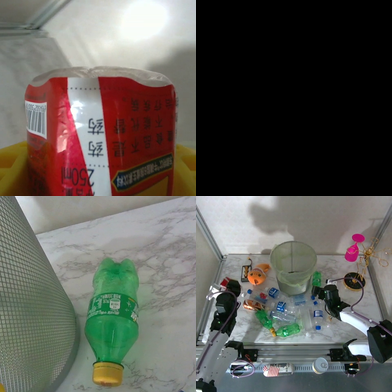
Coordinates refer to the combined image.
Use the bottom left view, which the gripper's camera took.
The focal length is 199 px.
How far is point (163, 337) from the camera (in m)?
0.242
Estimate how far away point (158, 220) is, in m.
0.374
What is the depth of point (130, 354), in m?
0.241
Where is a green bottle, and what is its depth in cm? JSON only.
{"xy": [112, 317], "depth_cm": 20.6}
